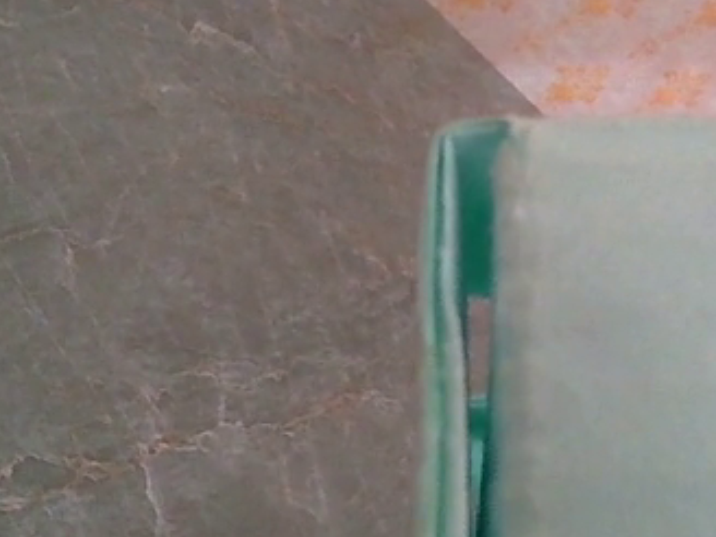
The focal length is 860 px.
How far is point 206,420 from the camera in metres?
0.260

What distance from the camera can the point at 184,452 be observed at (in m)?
0.249

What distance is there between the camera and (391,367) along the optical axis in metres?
0.353

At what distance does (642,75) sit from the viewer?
643 mm

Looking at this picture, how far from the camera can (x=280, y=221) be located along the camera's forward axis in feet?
1.079

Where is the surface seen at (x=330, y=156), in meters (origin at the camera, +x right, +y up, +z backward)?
(-0.011, 0.048, -0.376)

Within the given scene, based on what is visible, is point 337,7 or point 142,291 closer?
point 142,291

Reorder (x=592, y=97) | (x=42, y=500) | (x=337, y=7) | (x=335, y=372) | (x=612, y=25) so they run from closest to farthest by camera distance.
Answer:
(x=42, y=500)
(x=335, y=372)
(x=337, y=7)
(x=612, y=25)
(x=592, y=97)

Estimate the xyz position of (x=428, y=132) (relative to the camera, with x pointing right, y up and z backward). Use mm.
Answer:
(40, 75, -472)

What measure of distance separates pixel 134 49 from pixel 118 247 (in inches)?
3.07

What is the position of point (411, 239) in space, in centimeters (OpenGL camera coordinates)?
(2.6, 1.4, -40.9)

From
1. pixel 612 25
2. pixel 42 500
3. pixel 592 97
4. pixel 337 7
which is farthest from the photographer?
pixel 592 97

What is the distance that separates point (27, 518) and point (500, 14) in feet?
1.517

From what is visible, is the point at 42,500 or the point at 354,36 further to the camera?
the point at 354,36

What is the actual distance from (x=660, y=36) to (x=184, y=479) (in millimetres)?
503

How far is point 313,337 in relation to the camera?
0.317 meters

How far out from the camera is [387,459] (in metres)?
0.325

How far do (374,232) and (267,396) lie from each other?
0.388 feet

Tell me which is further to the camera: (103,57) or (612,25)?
(612,25)

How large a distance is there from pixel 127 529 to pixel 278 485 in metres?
0.060

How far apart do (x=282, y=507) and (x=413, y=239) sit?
17.3cm

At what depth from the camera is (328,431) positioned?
304mm

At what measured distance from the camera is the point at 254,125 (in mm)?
338
